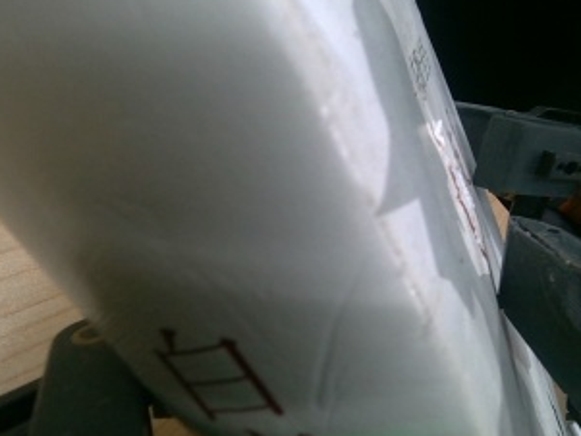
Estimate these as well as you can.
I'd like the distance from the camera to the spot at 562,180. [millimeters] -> 131
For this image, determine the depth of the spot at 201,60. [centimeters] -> 4.1
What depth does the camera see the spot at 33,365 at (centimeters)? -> 11.7
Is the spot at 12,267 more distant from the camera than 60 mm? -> Yes.
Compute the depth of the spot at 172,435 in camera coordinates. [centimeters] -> 12.7
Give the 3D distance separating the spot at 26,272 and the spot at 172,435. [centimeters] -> 6.5
